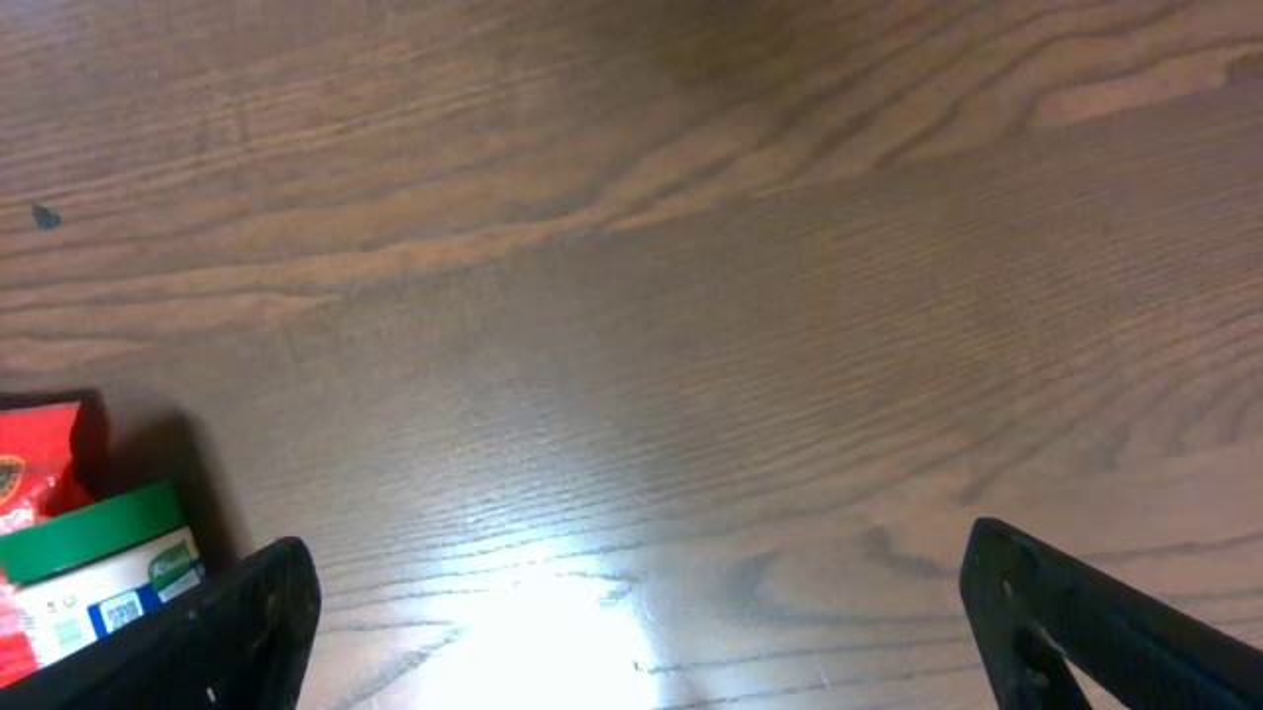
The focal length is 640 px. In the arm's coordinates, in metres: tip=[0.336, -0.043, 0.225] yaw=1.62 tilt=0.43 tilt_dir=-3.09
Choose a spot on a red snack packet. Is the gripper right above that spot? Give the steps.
Red snack packet: pixel (42, 492)
Going straight down, the gripper lands at: (628, 422)
Gap right in the picture ≈ -0.282 m
Gap up in the picture ≈ -0.032 m
Picture right, in the arm's axes = (cos(yaw), sin(yaw)) = (cos(1.62), sin(1.62)) = (-0.049, 0.999)
Picture up, in the arm's axes = (-sin(yaw), cos(yaw)) = (-0.999, -0.049)
Move = gap right * picture right + gap up * picture up = -0.282 * (-0.049, 0.999) + (-0.032) * (-0.999, -0.049) = (0.046, -0.280) m
Target = tip + move = (0.336, -0.043) + (0.046, -0.280) = (0.382, -0.323) m
Distance to move = sqrt(0.046^2 + (-0.280)^2) = 0.284 m
Lined up (within 0.02 m)? 0.284 >= 0.02, so no
